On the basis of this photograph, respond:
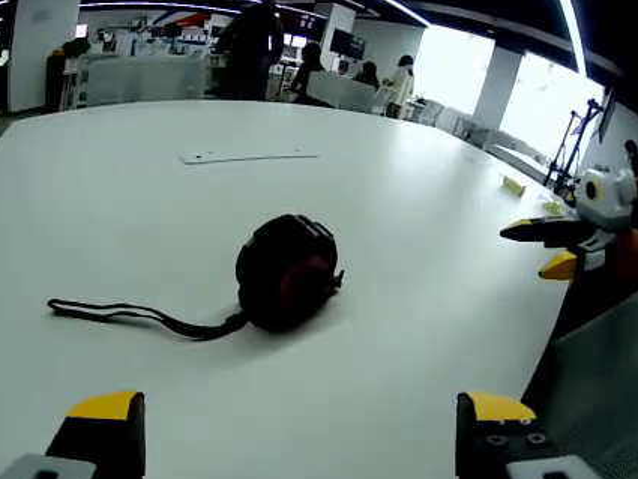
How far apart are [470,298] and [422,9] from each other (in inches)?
272.84

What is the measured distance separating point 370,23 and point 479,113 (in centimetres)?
341.0

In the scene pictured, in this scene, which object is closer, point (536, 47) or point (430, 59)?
point (536, 47)

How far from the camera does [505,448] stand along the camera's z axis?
60mm

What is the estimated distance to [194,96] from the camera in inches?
40.21

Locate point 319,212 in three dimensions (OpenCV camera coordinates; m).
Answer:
(0.000, -0.039, 0.458)

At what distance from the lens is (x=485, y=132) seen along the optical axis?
4.886 meters

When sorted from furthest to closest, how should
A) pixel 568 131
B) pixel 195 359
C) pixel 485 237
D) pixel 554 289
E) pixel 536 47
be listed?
1. pixel 536 47
2. pixel 568 131
3. pixel 485 237
4. pixel 554 289
5. pixel 195 359

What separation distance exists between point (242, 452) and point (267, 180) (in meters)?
0.422

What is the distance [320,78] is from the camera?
6.105 ft

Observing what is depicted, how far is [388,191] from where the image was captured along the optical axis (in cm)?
60.8

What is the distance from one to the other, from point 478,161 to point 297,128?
918 mm

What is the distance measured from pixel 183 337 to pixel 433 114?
609.5 centimetres

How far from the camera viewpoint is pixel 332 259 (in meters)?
0.268

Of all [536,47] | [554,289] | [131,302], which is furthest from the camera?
[536,47]

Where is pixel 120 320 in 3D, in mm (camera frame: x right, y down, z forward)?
(-165, 66, 220)

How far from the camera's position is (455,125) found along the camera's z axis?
5269 mm

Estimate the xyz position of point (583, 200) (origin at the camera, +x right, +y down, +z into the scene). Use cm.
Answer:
(35.5, -5.7, 31.4)

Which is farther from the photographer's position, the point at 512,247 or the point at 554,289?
the point at 512,247

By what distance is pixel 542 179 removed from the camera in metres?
2.704

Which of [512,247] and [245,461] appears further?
[512,247]

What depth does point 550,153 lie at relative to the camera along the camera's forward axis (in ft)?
13.387

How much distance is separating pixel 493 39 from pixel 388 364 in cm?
653.3
